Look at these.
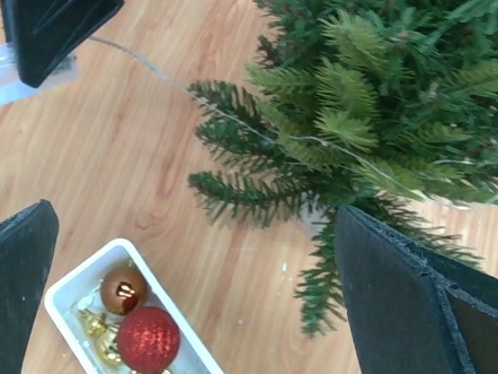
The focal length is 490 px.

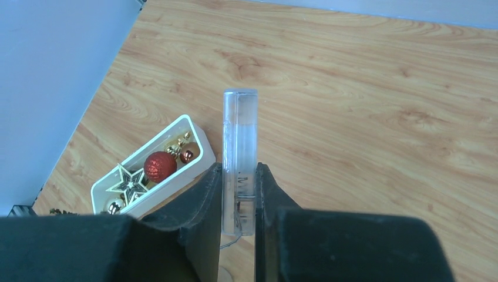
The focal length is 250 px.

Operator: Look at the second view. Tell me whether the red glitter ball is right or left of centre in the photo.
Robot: left
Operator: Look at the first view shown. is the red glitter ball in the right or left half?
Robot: left
